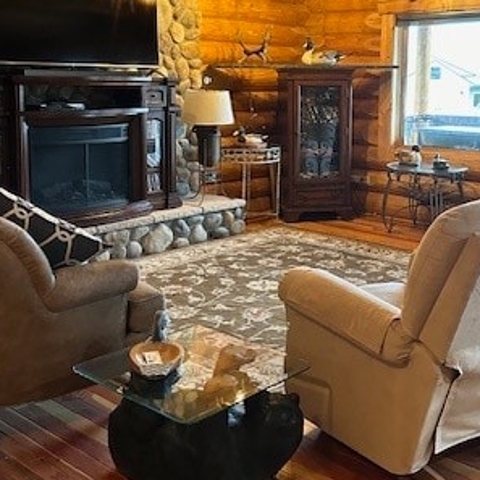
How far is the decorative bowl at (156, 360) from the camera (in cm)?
230.1
